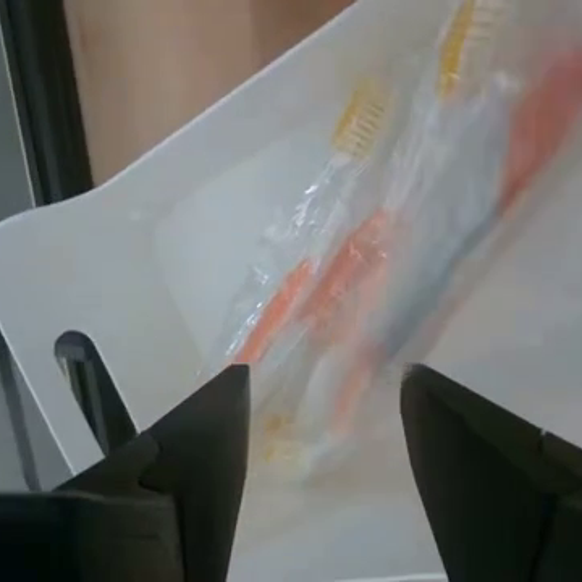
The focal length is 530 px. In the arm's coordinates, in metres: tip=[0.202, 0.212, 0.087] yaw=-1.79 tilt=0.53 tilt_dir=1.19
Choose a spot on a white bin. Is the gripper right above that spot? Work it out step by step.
White bin: pixel (542, 388)
Where the gripper would land: (447, 288)
Gap right in the picture ≈ 0.035 m
Gap up in the picture ≈ -0.032 m
Picture right, in the arm's axes = (cos(yaw), sin(yaw)) = (cos(-1.79), sin(-1.79)) = (-0.217, -0.976)
Picture up, in the arm's axes = (-sin(yaw), cos(yaw)) = (0.976, -0.217)
Move = gap right × picture right + gap up × picture up = 0.035 × (-0.217, -0.976) + (-0.032) × (0.976, -0.217) = (-0.039, -0.027) m
Target = tip + move = (0.202, 0.212) + (-0.039, -0.027) = (0.163, 0.185) m
Distance to move = √((-0.039)² + (-0.027)²) = 0.047 m
Lined up (within 0.02 m)? 0.047 ≥ 0.02, so no
